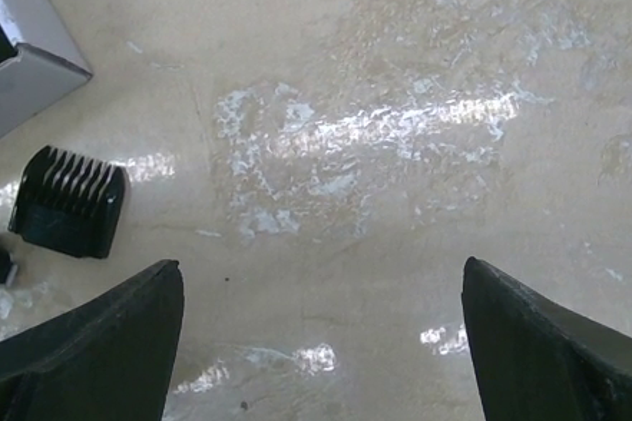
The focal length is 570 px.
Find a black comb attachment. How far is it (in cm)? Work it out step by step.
Position in the image: (72, 192)
Edges: (18, 189), (118, 217)
Apparent size = sqrt((118 - 18)^2 + (217 - 189)^2) = 104 px
Actual size ≈ 5.1 cm
Depth = focal length * actual size / apparent size = 570 * 5.1 / 104 = 28.0 cm
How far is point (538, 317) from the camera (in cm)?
10.0
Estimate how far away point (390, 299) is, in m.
0.275
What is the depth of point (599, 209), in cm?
26.9
